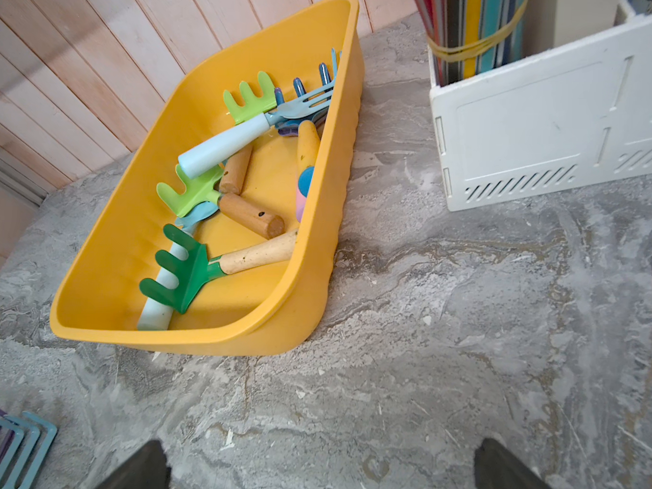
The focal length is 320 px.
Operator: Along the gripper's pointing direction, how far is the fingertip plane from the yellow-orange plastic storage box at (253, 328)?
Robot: about 80 mm
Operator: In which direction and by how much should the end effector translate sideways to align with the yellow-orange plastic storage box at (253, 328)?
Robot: left 39 mm
